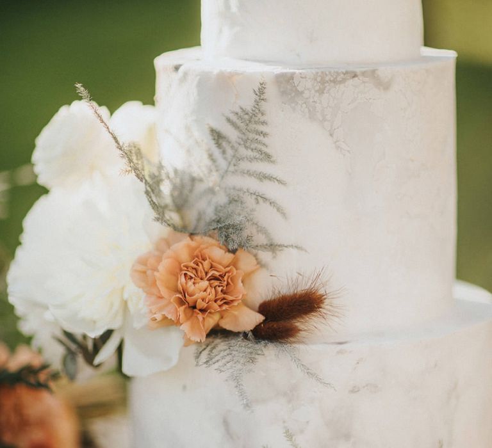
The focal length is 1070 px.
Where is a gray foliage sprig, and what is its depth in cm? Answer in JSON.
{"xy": [147, 174], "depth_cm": 58.6}
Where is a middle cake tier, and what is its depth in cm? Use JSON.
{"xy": [330, 173], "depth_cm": 56.1}
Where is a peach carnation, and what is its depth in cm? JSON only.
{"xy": [196, 286], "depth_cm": 55.3}
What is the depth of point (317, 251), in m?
0.567
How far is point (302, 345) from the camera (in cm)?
56.5
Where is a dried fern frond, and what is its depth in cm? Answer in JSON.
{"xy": [250, 168], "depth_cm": 56.5}
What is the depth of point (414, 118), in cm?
57.2
